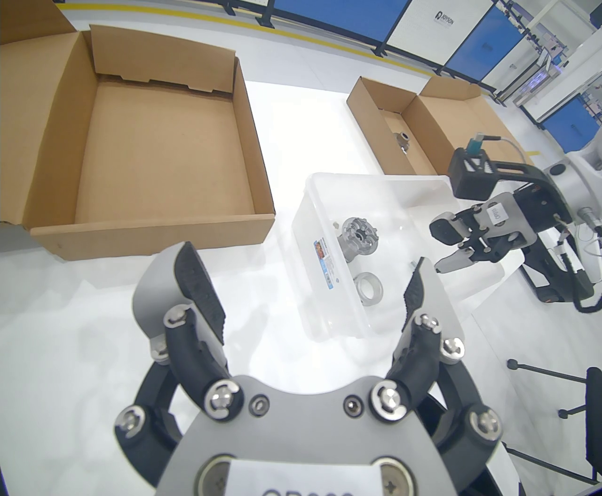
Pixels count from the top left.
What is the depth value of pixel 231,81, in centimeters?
37.3 cm.
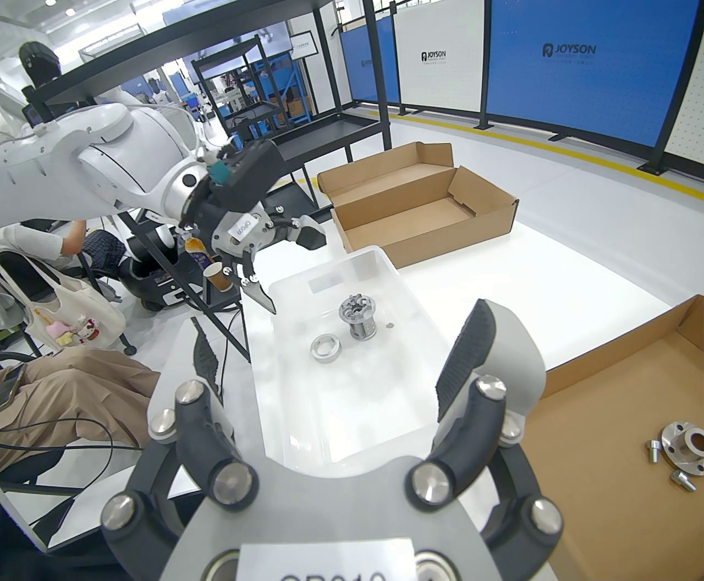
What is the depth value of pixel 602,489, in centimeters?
21.9 cm.
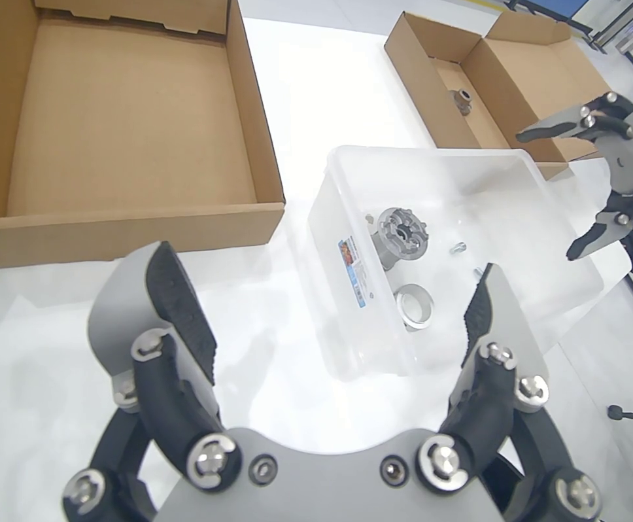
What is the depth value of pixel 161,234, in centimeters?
23.7 cm.
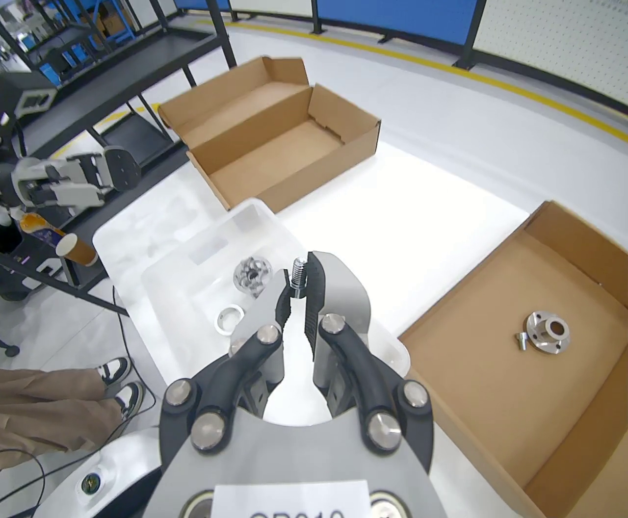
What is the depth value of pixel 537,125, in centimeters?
110.7 cm.
